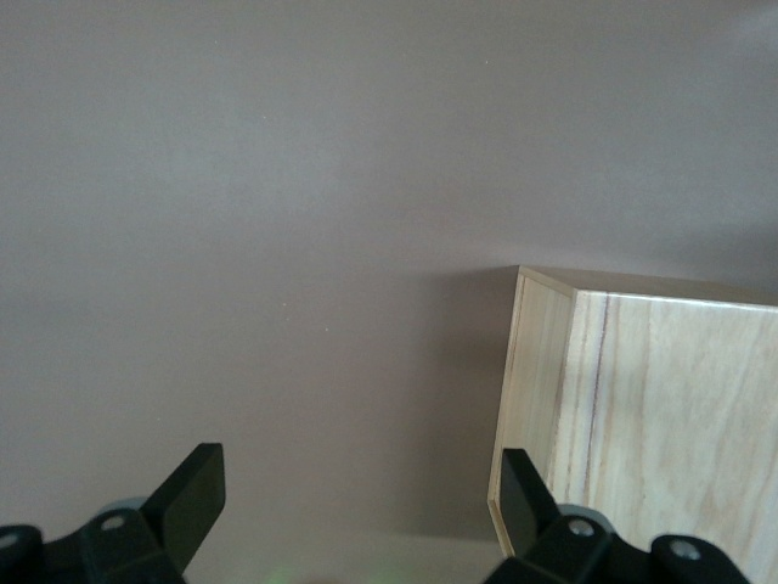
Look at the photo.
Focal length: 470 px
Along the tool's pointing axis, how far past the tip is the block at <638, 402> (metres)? Still 0.265 metres.
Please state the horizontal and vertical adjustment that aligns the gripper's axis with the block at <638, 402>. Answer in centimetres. The gripper should go 23.8 centimetres to the right and 5.8 centimetres down.
